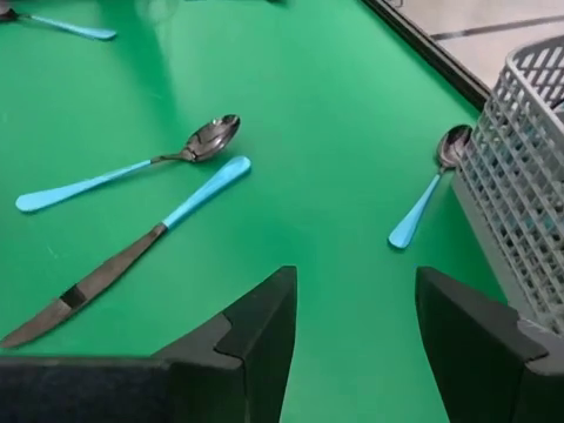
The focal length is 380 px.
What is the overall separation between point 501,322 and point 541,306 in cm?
23.3

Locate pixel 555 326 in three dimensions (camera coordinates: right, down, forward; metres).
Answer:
(0.184, 0.078, 0.237)

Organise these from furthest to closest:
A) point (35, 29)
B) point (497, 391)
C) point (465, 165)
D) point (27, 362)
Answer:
point (35, 29), point (465, 165), point (497, 391), point (27, 362)

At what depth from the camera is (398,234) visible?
0.321m

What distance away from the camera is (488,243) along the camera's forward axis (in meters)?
0.305

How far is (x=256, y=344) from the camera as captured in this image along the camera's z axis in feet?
0.210

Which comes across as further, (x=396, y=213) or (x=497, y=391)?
(x=396, y=213)

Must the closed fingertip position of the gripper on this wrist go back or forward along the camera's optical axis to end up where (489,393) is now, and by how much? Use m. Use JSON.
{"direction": "back", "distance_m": 0.043}

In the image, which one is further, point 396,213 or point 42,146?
point 42,146

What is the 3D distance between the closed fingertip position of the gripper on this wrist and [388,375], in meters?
0.181

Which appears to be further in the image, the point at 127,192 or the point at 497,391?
the point at 127,192

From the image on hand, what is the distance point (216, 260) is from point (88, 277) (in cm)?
9.5

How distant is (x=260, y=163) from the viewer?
37.8 cm

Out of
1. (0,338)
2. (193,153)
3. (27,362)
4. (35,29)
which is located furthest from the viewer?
(35,29)

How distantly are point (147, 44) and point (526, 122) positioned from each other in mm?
460

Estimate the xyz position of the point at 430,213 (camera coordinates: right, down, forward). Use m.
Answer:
(0.138, 0.002, 0.340)

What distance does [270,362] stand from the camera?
74mm

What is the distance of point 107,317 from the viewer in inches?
11.16

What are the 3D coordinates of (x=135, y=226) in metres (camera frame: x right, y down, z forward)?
(-0.121, 0.012, 0.332)

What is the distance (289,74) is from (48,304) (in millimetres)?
349

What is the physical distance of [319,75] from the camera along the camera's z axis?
474mm

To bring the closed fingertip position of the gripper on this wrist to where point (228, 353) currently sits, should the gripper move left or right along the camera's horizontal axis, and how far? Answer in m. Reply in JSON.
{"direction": "left", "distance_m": 0.030}

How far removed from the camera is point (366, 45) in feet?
1.712

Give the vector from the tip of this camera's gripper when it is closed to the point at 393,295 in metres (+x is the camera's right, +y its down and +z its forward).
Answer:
(0.065, 0.047, 0.183)

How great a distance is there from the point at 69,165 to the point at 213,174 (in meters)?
0.134

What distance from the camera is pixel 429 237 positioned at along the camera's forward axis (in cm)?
32.3

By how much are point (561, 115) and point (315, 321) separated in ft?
0.733
